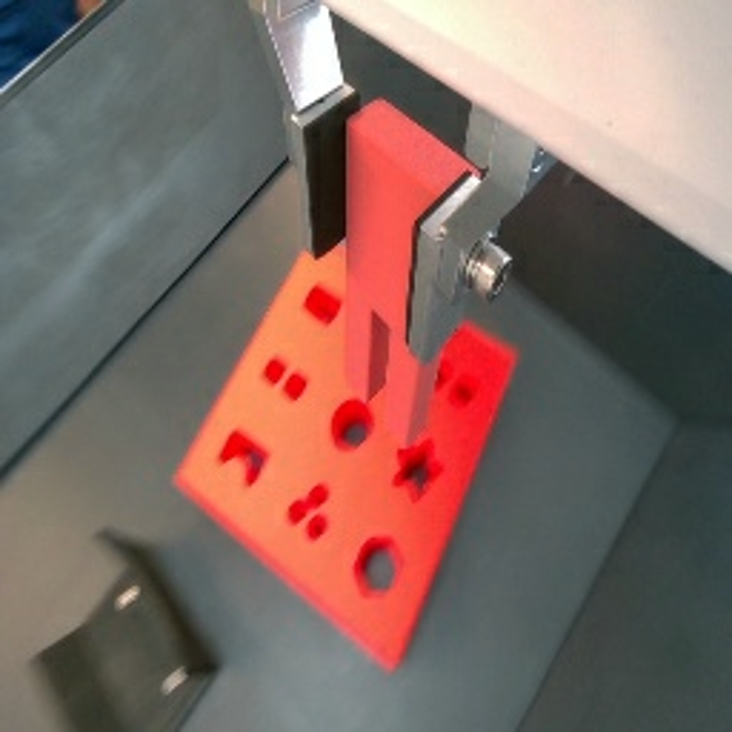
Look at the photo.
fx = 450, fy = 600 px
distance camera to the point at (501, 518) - 414 millimeters
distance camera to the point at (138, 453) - 472 millimeters
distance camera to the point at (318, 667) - 390 millimeters
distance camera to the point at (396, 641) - 345 millimeters
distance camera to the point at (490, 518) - 415 millimeters
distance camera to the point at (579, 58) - 63 millimeters
